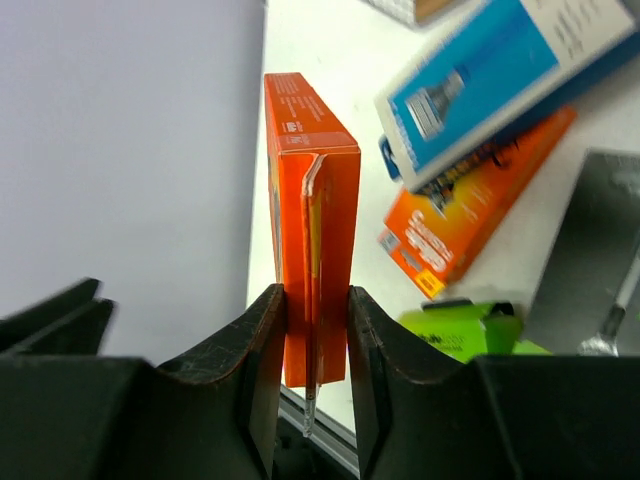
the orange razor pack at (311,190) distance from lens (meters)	0.103
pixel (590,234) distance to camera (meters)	0.241
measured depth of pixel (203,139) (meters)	0.738
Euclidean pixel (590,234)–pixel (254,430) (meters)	0.246
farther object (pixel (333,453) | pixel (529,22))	pixel (333,453)
